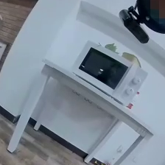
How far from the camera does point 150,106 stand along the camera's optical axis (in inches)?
45.18

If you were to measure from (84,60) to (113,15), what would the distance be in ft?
2.215

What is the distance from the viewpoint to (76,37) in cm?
121.3

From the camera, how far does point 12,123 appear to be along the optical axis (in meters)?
1.002

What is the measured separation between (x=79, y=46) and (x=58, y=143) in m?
1.123

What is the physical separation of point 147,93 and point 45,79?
105.2 cm

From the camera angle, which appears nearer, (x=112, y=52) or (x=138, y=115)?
(x=112, y=52)

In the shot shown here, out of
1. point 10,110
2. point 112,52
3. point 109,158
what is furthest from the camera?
point 109,158

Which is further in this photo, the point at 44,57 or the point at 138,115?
the point at 138,115

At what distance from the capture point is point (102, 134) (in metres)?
1.141

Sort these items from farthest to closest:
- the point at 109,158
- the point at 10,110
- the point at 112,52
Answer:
the point at 109,158 → the point at 10,110 → the point at 112,52

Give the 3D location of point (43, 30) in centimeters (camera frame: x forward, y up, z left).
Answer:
(104.3, 52.2, 36.2)

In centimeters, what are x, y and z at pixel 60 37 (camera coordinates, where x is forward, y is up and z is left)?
(111.4, 46.1, 20.5)

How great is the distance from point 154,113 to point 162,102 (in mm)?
157

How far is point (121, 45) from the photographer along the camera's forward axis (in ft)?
3.912

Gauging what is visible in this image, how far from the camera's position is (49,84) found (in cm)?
117.6

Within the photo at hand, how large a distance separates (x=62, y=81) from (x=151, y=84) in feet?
3.292

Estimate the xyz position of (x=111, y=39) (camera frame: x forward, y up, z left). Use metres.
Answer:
(1.199, 0.459, -0.308)

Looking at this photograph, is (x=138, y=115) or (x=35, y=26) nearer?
(x=35, y=26)

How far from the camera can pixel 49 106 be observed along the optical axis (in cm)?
117.7

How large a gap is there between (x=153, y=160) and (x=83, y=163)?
94.4 centimetres

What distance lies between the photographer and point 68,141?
3.794 ft

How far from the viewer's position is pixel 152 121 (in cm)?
113.9
